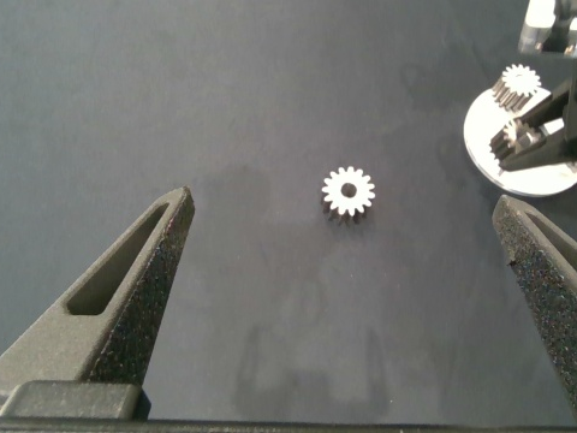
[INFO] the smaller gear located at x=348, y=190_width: 5cm
